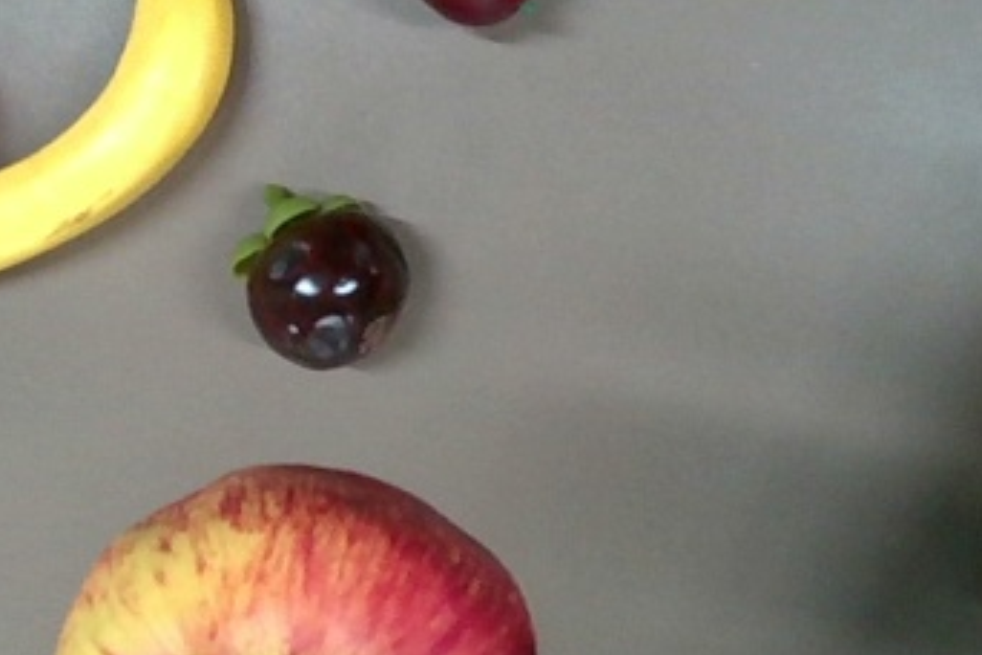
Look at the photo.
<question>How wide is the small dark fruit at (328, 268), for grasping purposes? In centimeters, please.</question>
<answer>6.4 centimeters</answer>
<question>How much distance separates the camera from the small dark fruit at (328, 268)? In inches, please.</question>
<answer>15.5 inches</answer>
